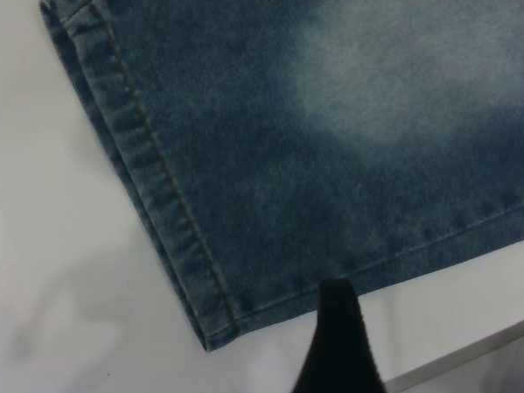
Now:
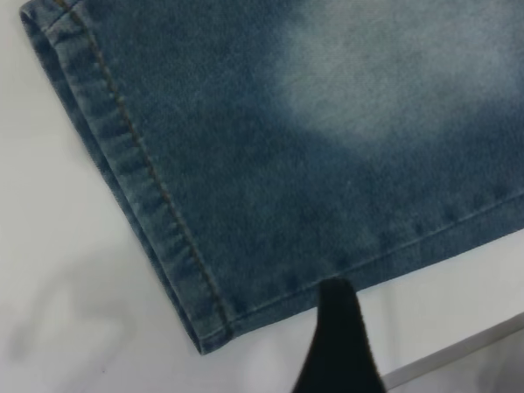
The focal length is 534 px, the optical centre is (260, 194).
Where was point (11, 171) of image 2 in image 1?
[24, 161]
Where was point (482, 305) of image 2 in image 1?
[487, 313]
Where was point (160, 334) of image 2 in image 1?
[166, 330]
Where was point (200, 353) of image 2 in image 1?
[206, 349]
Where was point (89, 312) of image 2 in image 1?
[96, 304]
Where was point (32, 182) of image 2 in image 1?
[45, 173]
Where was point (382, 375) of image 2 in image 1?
[385, 378]
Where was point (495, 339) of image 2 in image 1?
[499, 346]
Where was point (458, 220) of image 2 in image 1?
[467, 226]
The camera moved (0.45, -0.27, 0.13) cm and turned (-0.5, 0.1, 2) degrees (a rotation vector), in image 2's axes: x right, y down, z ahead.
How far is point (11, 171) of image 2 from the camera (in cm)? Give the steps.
Same point in image 1: (24, 161)
Lens distortion: small
Without the rotation = (24, 161) rotated by (0.5, -0.1, -2) degrees = (22, 165)
Shift in x = 22 - 11 = 11 px
Pixels from centre = 22 - 260 = -238 px
Depth = (focal length * move right - pixels from centre * move ahead) / shift = (534 * 0.45 - (-238) * 0.13) / 11 = (240.3 - (-30.94)) / 11 = 271.24 / 11 = 24.7 cm
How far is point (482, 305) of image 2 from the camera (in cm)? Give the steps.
Same point in image 1: (487, 313)
Lens distortion: small
Without the rotation = (487, 313) rotated by (0.5, -0.1, -2) degrees = (489, 300)
Shift in x = 489 - 482 = 7 px, too small to triangulate
Depth: about 26.9 cm
